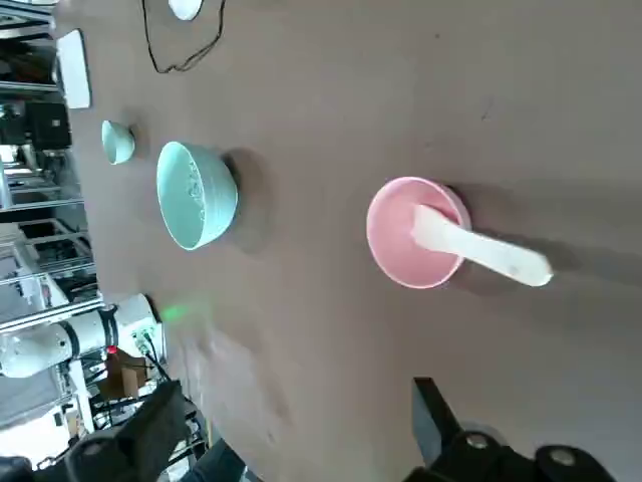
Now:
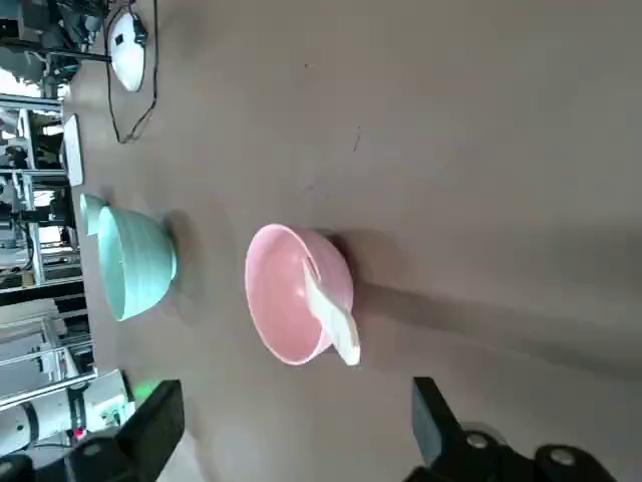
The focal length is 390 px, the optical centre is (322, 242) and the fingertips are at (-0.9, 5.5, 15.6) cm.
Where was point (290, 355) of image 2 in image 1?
[414, 281]
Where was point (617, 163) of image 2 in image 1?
out of view
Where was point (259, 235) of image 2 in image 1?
[392, 183]
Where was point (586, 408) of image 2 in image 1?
out of view
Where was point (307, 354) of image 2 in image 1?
[434, 281]
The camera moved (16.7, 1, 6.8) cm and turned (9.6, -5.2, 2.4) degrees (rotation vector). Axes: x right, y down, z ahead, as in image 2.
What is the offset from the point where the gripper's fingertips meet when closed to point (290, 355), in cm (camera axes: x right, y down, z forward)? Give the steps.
Same point in image 1: (414, 281)
Lens distortion: small
Without the rotation = (414, 281) rotated by (-9.6, 5.2, -2.4) degrees = (459, 346)
Disparity in x = 459 - 290 = 169 px
Pixels from centre = 459 - 322 = 137 px
Depth = (focal length * move right - pixels from centre * move ahead) / disparity = (390 * 16.7 - 137 * 6.8) / 169 = (6513 - 931.6) / 169 = 5581.4 / 169 = 33.0 cm
Right of the camera = (x - centre x) * depth / focal length = (290 - 322) * 33.0 / 390 = -2.7 cm
Down from the camera = (y - centre y) * depth / focal length = (355 - 242) * 33.0 / 390 = 9.6 cm
From the fingertips = (right, down, depth) - fingertips = (-2.7, 9.6, 33.0) - (-0.9, 5.5, 15.6) = (-1.8, 4.1, 17.4) cm
Is that point where the fingertips would close? no
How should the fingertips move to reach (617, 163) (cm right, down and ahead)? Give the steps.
Same point in image 1: out of view, so can't triangulate
Depth by eye ≈ 18.6 cm
Right of the camera = (x - centre x) * depth / focal length = (617 - 322) * 18.6 / 390 = 14.1 cm
Down from the camera = (y - centre y) * depth / focal length = (163 - 242) * 18.6 / 390 = -3.8 cm
From the fingertips = (right, down, depth) - fingertips = (14.1, -3.8, 18.6) - (-0.9, 5.5, 15.6) = (15.0, -9.3, 3.0) cm
Is that point where the fingertips would close? no
